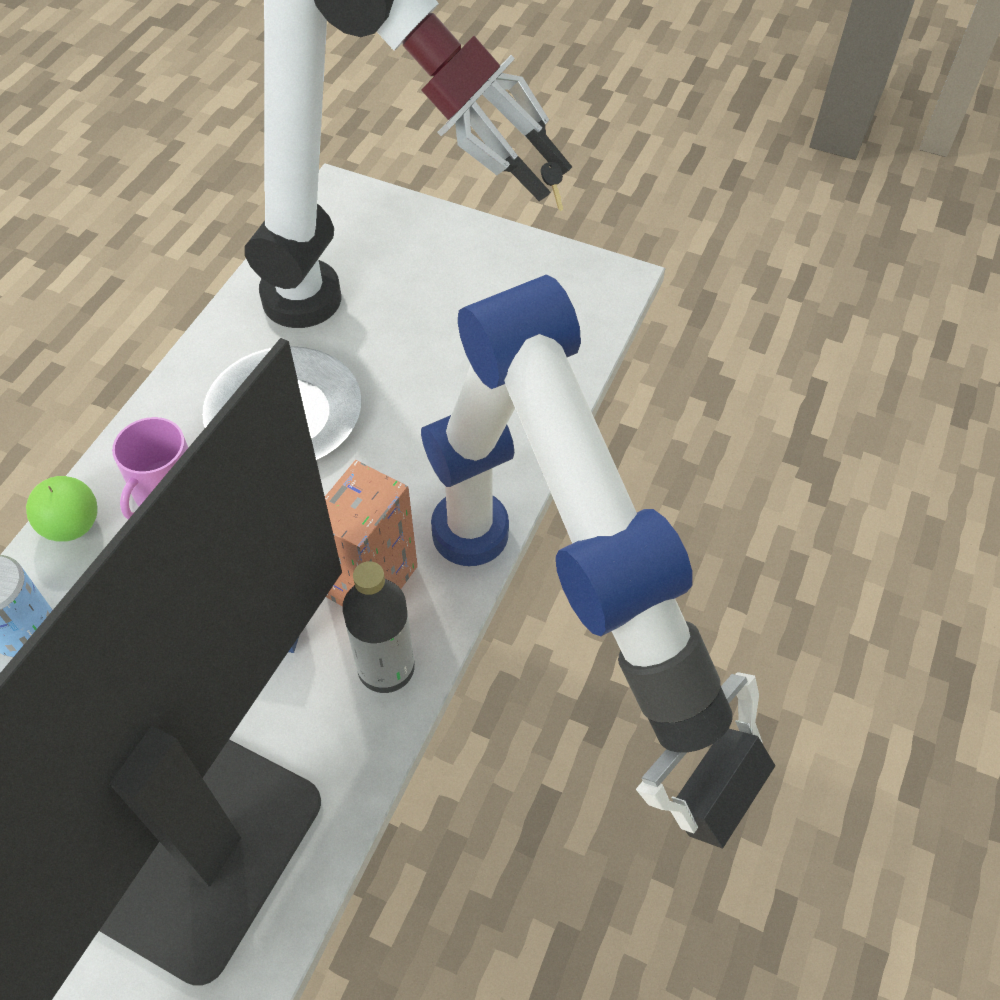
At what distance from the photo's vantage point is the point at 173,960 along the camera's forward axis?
1.027 metres

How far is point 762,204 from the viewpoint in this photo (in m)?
2.952

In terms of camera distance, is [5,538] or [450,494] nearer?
[450,494]

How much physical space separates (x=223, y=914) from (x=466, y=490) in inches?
19.59

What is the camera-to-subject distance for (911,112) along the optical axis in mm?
3185

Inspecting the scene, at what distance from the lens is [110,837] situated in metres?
0.889

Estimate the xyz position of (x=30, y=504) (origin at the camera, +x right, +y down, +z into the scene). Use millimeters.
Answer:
(-552, 5, 1257)

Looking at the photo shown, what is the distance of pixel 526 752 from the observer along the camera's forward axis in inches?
81.31

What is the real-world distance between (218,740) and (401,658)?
215 millimetres

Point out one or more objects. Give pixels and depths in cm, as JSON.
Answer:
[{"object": "box", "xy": [371, 526], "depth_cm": 111.5}, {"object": "bottle", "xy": [378, 630], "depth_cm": 107.3}]

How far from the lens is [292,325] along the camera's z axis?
4.899 feet

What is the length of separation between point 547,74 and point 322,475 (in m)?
2.334

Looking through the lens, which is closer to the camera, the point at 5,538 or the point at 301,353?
the point at 301,353

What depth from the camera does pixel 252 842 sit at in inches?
42.94

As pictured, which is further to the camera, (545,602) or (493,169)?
(545,602)

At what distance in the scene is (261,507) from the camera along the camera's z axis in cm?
90.9

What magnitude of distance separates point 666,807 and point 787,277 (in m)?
2.212

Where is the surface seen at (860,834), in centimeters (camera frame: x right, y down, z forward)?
(66.8, 62.0, 198.0)
